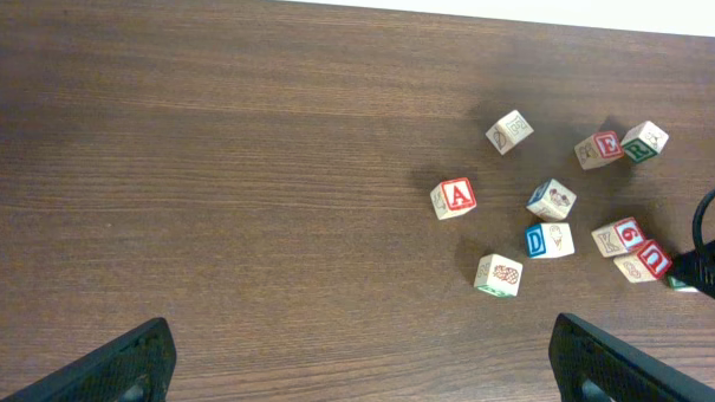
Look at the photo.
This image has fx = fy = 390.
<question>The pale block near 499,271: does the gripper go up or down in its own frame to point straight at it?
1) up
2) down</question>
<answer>2</answer>
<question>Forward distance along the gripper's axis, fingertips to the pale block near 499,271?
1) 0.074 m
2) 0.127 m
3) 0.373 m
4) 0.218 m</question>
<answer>4</answer>
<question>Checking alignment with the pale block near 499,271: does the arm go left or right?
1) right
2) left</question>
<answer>1</answer>
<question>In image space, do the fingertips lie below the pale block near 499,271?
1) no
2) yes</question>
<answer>2</answer>
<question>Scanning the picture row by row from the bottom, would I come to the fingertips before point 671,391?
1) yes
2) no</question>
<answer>2</answer>
